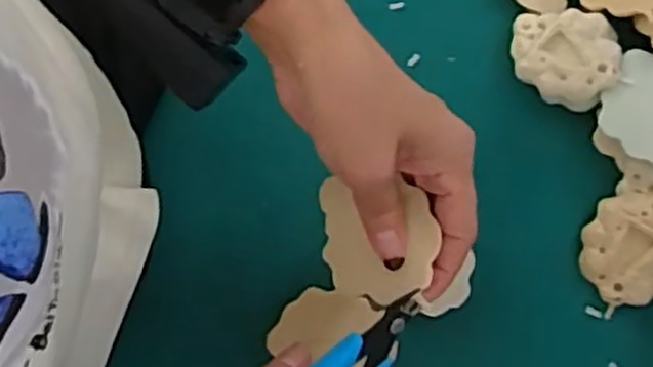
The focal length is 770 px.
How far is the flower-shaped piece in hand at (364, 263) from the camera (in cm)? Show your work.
Endpoints: (403, 185), (403, 297)
Physical size ~ 5.2 cm
Apparent size = 297 - 185 = 112 px
Depth = focal length * physical size / apparent size = 770 * 5.2 / 112 = 35.8 cm
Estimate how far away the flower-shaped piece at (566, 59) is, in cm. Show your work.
Endpoints: (510, 56), (622, 56)
Physical size ~ 6.8 cm
Apparent size = 622 - 510 = 112 px
Depth = focal length * physical size / apparent size = 770 * 6.8 / 112 = 46.8 cm
